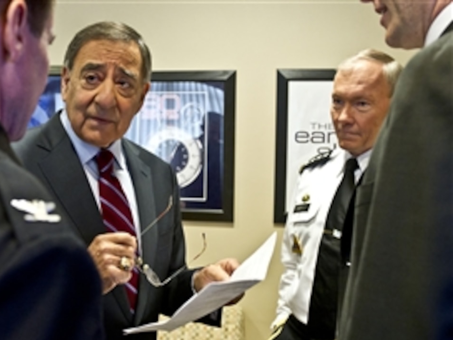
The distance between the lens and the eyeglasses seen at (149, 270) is 1464 millimetres.
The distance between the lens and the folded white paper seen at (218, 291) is 1296 millimetres.
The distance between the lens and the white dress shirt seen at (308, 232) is 1778 millimetres.
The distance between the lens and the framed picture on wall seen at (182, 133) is 2339 millimetres.
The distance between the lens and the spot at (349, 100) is 1761 millimetres.
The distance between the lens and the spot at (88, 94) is 1462 millimetres.
